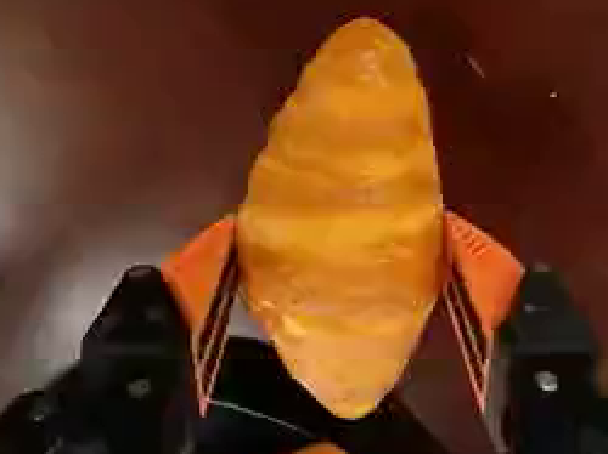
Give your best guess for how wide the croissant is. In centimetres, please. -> 6.1
